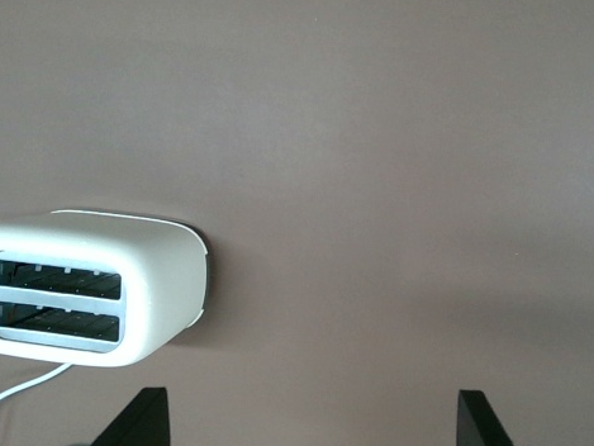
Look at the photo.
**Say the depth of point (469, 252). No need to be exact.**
57 centimetres.

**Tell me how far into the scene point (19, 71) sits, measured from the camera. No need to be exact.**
64 centimetres.

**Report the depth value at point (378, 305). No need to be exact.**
60 centimetres.

